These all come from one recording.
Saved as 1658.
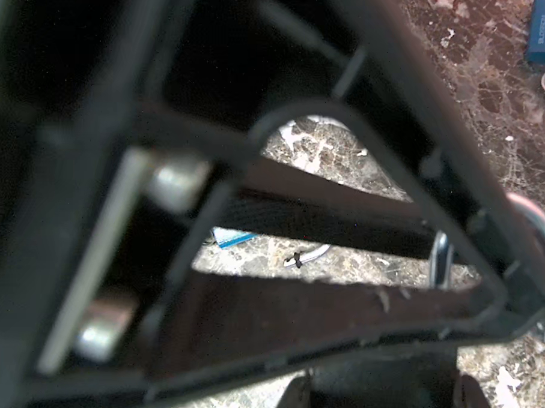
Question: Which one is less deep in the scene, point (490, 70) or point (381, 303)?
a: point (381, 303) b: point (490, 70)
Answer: a

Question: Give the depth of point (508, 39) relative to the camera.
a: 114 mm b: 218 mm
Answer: b

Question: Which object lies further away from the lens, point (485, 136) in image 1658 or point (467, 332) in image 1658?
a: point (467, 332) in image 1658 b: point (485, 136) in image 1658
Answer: b

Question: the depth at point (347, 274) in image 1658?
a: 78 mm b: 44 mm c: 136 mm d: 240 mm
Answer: d

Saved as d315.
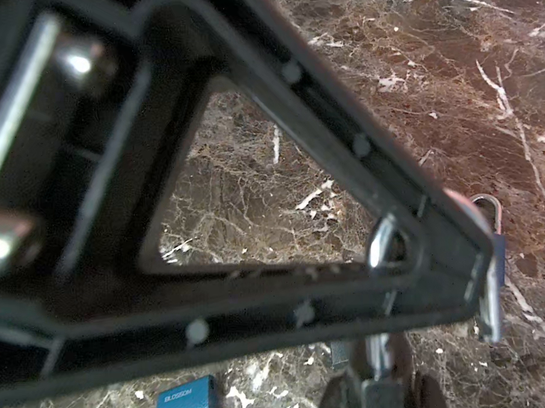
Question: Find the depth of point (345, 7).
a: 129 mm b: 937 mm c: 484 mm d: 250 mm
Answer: c

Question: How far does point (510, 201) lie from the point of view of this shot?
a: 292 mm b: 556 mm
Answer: a

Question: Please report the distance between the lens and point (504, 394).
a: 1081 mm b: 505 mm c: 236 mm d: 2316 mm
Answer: c

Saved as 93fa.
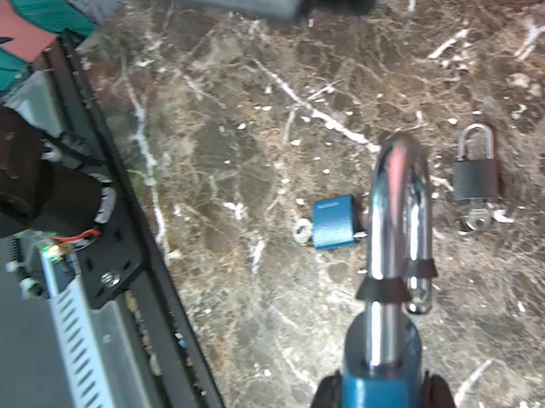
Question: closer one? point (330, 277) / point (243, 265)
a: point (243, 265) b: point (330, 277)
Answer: b

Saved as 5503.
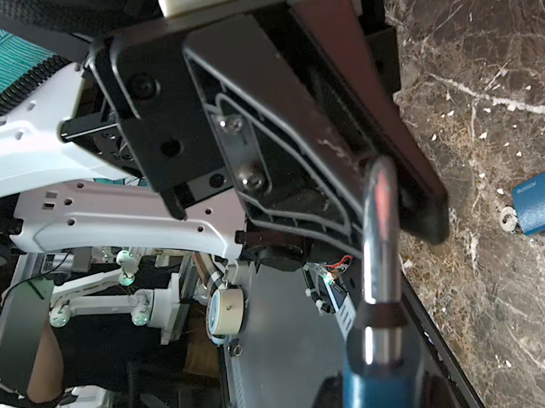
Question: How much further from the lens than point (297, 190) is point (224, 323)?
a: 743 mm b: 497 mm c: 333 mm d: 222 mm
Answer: a

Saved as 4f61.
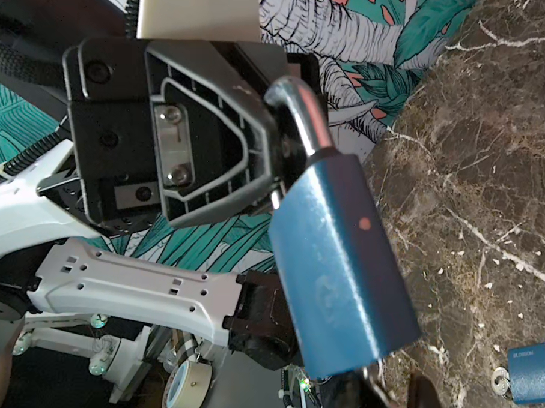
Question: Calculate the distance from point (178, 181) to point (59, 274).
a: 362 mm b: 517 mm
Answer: a

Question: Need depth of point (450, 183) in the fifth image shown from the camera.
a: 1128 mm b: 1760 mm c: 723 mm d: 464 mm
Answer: d

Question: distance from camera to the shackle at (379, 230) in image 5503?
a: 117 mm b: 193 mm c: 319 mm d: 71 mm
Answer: d

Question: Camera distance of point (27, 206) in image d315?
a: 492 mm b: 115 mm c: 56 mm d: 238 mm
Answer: c

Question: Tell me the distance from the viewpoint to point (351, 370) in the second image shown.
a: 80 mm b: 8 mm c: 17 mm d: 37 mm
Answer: a

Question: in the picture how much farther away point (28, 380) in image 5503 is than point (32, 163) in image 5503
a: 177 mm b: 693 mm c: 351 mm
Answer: b

